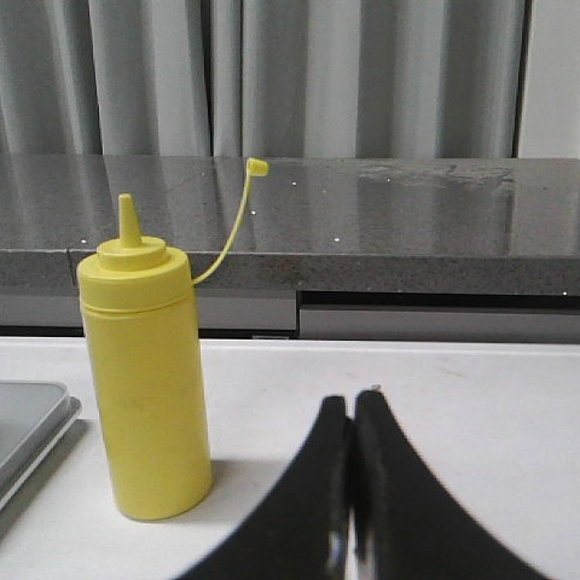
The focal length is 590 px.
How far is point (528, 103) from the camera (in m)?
1.11
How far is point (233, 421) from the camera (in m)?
0.48
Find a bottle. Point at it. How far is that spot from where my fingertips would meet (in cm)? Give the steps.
Where the fingertips would meet: pixel (367, 439), depth ≈ 11.7 cm
Bottle: pixel (135, 289), depth ≈ 32.2 cm
Ahead = object depth - fingertip depth = 32.2 - 11.7 = 20.5 cm
Right of the fingertips ≈ -11.9 cm
Down from the fingertips ≈ -2.5 cm
Straight-line distance = √(ahead² + right² + down²) = √(20.5² + (-11.9)² + (-2.5)²) = 23.8 cm
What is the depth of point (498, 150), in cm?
115.2
